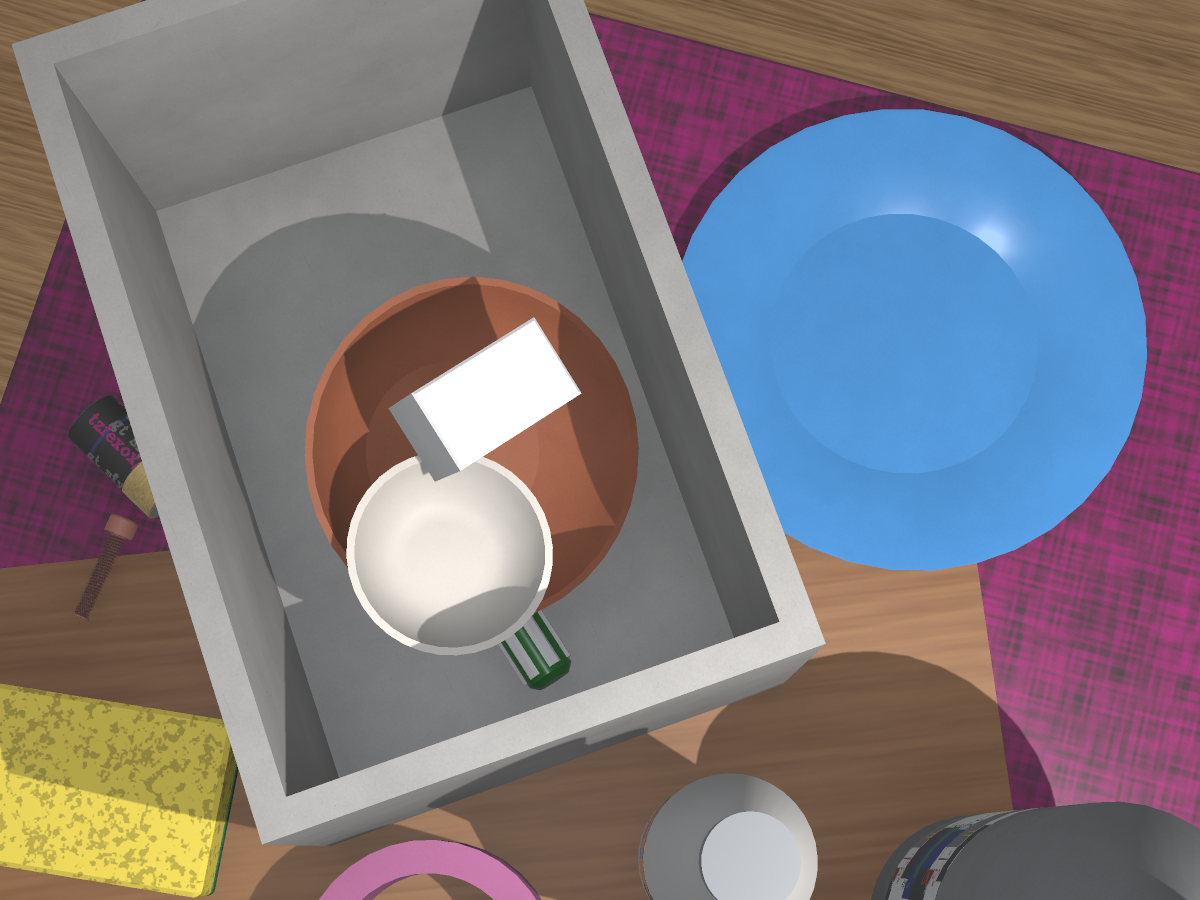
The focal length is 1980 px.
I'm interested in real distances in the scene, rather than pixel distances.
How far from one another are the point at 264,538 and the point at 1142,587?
0.376 meters

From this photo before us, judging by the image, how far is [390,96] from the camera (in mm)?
843

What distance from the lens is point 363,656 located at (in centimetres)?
83.5

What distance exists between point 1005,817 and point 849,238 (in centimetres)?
29.6

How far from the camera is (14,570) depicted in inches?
33.29

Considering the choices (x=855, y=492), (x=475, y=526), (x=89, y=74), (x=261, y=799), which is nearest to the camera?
(x=261, y=799)

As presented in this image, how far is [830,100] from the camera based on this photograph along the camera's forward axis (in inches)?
34.97

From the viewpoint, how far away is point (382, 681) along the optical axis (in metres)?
0.833

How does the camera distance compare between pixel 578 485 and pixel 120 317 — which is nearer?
pixel 120 317

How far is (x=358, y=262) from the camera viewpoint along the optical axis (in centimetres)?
87.0

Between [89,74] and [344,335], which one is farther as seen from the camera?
[344,335]

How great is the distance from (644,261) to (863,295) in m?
0.195

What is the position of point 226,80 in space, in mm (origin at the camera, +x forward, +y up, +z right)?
(773, 145, -146)

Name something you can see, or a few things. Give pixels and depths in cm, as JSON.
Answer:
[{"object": "bolt", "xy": [93, 588], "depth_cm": 83.4}, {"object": "block", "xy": [485, 400], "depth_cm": 73.0}]

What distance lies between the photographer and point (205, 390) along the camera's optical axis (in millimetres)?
827

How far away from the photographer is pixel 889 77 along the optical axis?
1.605 metres

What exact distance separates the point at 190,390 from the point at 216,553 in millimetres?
106

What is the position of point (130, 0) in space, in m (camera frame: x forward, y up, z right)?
(1.619, 0.368, -0.385)
